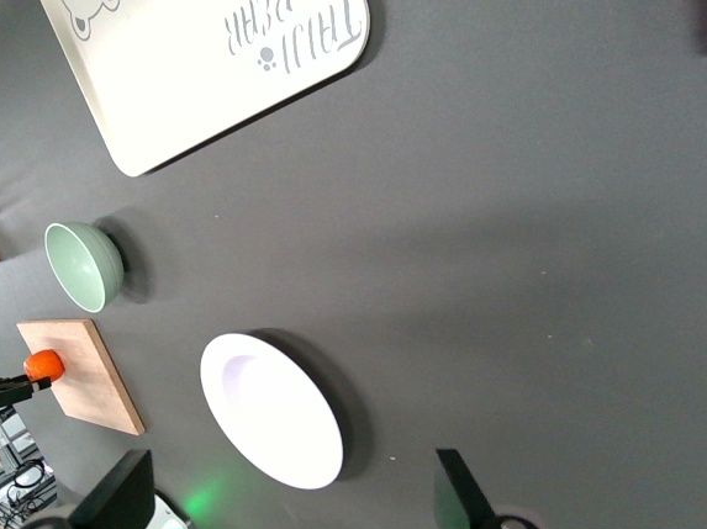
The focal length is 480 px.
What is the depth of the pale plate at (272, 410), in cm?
56.9
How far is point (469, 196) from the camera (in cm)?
35.6
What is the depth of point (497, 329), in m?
0.389
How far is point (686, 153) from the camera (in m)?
0.272
